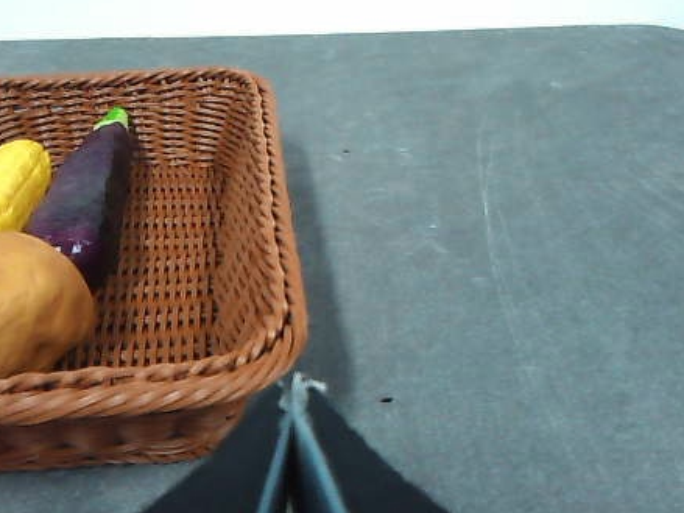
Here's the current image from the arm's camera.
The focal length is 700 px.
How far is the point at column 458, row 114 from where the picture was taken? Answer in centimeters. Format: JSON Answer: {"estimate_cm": 54.8}
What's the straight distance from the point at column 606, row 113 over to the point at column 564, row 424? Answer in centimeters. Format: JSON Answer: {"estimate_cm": 34.1}
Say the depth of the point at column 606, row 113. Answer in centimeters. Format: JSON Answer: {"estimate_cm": 55.4}
